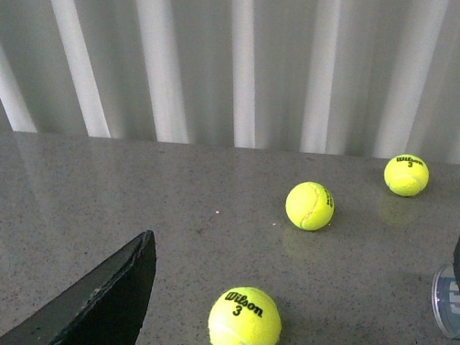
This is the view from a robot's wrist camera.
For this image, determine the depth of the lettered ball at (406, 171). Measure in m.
roughly 0.571m
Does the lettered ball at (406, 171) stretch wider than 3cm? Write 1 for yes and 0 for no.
1
